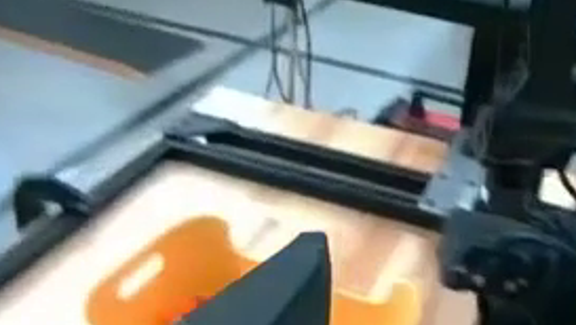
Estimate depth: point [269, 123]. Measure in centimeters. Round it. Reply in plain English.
Along the camera's viewing axis, point [269, 123] is 84cm out.
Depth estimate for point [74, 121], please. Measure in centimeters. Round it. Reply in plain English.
Measured from the camera, point [74, 121] is 273cm away.
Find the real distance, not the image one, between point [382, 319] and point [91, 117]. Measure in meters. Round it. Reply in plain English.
The straight-line distance between point [382, 319] and point [91, 117] is 2.40m.
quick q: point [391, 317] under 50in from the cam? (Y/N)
Y
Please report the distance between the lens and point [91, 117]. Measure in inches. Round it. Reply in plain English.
Measured from the camera, point [91, 117] is 108in away.
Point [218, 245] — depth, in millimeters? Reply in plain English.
The camera sees point [218, 245] at a depth of 555mm.
